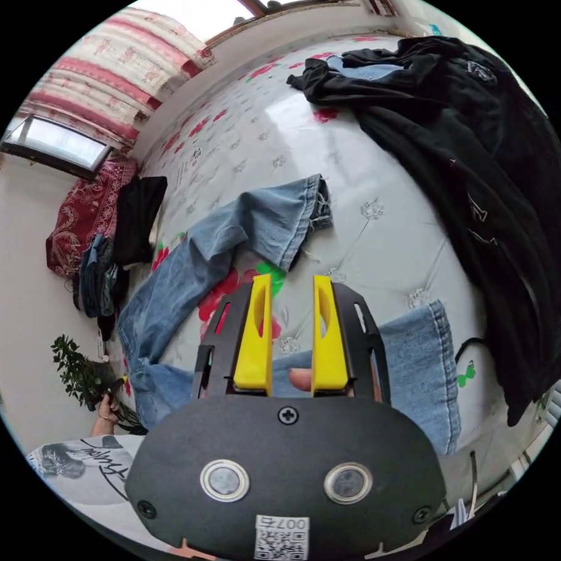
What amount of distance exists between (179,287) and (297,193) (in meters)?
0.365

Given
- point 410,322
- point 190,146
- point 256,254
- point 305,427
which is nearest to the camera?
point 305,427

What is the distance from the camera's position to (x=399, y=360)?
189 millimetres

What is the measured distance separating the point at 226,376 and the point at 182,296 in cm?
40.9

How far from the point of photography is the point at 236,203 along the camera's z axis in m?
0.284

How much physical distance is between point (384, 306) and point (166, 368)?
0.575m

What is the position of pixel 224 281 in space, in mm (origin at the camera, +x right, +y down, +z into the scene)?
(-118, 2, 358)

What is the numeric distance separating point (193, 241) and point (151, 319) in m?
0.316

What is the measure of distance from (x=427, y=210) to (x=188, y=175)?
2.530ft

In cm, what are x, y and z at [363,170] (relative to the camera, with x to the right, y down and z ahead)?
(14.9, -19.8, 25.7)

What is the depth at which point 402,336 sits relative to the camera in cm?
19.4

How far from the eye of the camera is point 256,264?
32.4cm

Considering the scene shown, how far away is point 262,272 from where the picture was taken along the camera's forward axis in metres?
0.314

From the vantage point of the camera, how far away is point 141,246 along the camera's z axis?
0.525 metres

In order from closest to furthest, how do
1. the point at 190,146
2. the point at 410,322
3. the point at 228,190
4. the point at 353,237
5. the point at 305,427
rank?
the point at 305,427, the point at 410,322, the point at 353,237, the point at 228,190, the point at 190,146

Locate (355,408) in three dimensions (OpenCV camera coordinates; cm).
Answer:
(2.4, 4.1, 4.4)

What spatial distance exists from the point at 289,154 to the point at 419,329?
424mm

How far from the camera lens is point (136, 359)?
1.496ft

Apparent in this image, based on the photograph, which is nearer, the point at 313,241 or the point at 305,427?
the point at 305,427

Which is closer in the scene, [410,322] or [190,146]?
[410,322]

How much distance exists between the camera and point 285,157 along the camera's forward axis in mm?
344

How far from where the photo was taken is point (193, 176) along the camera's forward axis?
1.796 feet

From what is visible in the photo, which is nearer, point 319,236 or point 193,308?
point 319,236
